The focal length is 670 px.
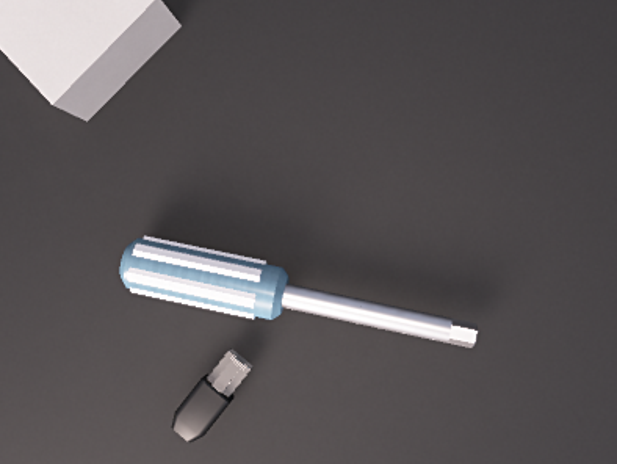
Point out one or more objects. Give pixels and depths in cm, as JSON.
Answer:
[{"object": "screwdriver", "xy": [265, 290], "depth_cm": 25.7}, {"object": "block", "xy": [69, 13], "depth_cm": 25.3}, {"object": "plug", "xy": [210, 397], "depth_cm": 26.6}]

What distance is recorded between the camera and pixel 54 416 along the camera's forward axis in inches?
11.18

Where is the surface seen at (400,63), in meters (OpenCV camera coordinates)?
(0.037, -0.069, 0.277)

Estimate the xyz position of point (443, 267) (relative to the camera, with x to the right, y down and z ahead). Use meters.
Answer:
(0.054, 0.014, 0.274)

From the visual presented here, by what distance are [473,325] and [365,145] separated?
8.3 cm

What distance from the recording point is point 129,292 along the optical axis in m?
0.28

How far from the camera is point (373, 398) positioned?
0.900 ft

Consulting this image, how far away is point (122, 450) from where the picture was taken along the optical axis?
28.1 centimetres

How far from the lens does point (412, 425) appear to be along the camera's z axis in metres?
0.27

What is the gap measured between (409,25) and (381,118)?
40 mm

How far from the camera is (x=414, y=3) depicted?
0.910ft

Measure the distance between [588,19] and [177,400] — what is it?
227mm

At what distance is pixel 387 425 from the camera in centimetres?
27.4

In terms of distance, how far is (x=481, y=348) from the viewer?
0.892 ft
